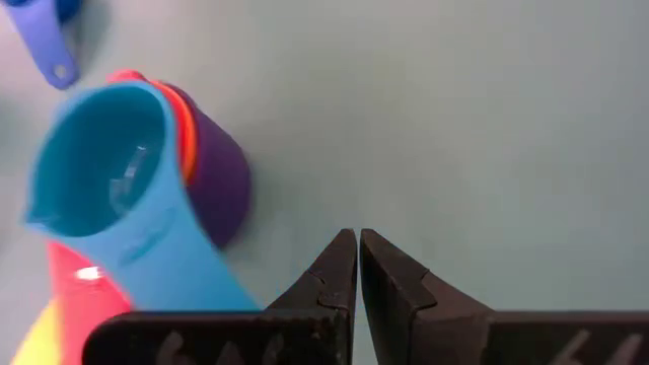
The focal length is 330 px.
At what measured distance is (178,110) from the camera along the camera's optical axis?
0.431 ft

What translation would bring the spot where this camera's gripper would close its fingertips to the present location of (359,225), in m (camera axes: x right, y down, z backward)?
(0.005, 0.000, -0.045)

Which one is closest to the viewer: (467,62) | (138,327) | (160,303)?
(138,327)

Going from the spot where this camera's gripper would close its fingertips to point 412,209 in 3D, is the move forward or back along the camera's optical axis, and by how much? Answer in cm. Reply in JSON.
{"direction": "forward", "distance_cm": 4.0}

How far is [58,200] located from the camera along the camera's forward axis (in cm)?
14.0

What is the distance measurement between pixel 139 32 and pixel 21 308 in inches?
8.12

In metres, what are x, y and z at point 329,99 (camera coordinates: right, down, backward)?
(0.001, -0.047, -0.181)

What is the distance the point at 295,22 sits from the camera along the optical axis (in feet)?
0.67

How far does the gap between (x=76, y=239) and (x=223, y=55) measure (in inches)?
5.79

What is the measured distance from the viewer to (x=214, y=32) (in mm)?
225

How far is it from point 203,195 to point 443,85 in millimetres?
125

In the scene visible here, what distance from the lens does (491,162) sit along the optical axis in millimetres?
145

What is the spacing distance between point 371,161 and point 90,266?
123mm

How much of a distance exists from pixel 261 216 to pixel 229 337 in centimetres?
13.9

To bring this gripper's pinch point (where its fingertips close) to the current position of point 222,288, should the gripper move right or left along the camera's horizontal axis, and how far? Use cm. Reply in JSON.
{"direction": "left", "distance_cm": 4.5}

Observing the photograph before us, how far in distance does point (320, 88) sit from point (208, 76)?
82mm

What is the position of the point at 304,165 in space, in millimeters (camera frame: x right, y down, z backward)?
(-12, -11, -173)

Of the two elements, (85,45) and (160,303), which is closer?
(160,303)

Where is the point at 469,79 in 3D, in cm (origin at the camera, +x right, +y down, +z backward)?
(7.0, -5.2, -16.1)

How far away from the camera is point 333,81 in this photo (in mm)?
184

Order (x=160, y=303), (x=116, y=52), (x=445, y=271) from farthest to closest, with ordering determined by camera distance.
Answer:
(x=116, y=52) → (x=445, y=271) → (x=160, y=303)

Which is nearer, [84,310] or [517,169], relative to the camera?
[84,310]

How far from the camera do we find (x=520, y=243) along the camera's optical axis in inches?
5.20

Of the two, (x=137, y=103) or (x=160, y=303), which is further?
(x=137, y=103)

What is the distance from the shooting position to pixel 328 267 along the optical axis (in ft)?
0.25

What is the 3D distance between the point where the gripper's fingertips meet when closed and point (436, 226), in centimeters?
5.1

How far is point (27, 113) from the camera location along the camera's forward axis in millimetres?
266
